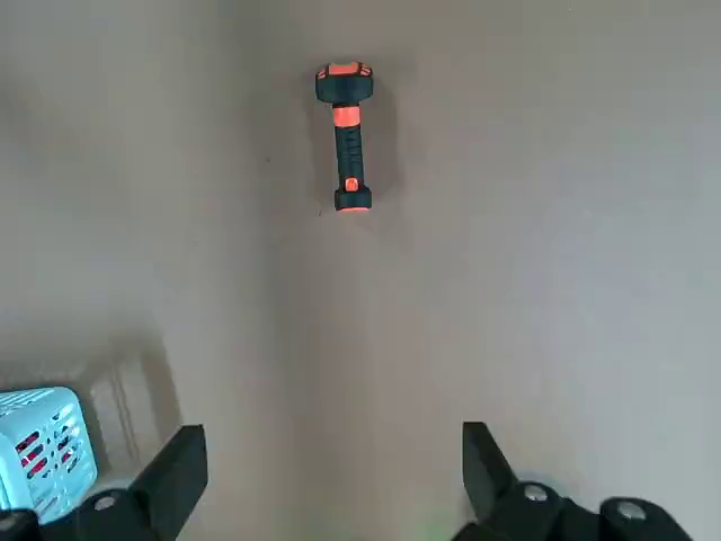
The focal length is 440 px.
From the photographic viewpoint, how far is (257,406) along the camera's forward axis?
2.203 feet

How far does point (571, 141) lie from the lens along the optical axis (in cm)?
58.5

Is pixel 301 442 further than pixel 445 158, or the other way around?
pixel 301 442

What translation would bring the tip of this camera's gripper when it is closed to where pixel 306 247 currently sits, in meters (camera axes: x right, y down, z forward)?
(-0.069, -0.090, 0.465)

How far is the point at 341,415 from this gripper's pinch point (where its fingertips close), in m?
0.54

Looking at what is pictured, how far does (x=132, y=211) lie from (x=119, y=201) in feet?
0.07

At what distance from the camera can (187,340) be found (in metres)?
0.65

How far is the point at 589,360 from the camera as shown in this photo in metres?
0.65

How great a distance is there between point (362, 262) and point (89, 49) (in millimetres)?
458

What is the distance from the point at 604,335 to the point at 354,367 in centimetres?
37.4

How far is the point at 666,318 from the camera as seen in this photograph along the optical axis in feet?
2.08

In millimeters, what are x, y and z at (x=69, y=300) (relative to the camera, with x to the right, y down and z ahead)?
(-434, 41, 642)

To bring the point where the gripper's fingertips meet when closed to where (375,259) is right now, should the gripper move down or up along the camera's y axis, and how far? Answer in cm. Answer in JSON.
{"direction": "up", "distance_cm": 7.3}

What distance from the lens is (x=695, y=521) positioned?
0.70m

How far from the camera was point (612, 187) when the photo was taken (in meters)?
0.60

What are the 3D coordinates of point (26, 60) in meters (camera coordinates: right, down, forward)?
(-0.443, -0.280, 0.573)

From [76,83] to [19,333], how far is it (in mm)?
376

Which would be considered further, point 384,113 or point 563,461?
point 563,461

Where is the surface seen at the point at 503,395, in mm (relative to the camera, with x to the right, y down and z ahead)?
(215, 187, 663)

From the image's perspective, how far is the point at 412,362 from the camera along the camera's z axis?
0.65 meters

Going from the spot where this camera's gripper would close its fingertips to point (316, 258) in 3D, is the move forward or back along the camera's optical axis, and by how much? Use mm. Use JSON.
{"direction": "forward", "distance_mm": 468}

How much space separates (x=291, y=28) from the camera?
22.07 inches

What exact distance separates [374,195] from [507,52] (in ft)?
0.83

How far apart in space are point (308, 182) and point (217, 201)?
13.0cm

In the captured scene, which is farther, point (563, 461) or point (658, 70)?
point (563, 461)
